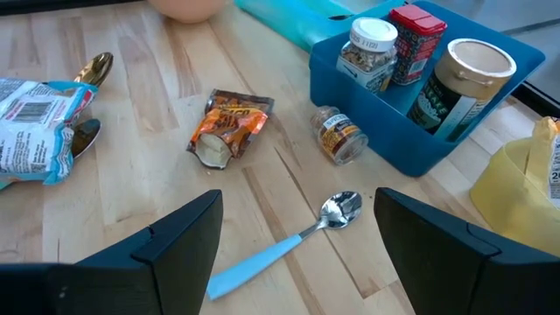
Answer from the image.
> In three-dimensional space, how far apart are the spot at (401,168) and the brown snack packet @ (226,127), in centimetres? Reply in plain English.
distance from the spot at (401,168) to the brown snack packet @ (226,127) is roughly 18.7cm
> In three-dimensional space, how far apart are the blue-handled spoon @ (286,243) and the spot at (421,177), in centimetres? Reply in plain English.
distance from the blue-handled spoon @ (286,243) to the spot at (421,177) is roughly 16.6cm
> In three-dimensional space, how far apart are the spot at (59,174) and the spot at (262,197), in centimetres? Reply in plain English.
distance from the spot at (59,174) to the spot at (262,197) is roughly 18.3cm
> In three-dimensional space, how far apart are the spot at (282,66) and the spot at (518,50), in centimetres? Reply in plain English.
distance from the spot at (282,66) to the spot at (518,50) is roughly 31.0cm
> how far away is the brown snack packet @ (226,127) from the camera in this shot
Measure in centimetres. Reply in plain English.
The brown snack packet @ (226,127) appears at a camera distance of 29.0cm.
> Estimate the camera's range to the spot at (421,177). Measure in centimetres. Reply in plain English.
The camera is separated from the spot at (421,177) by 30.2cm.
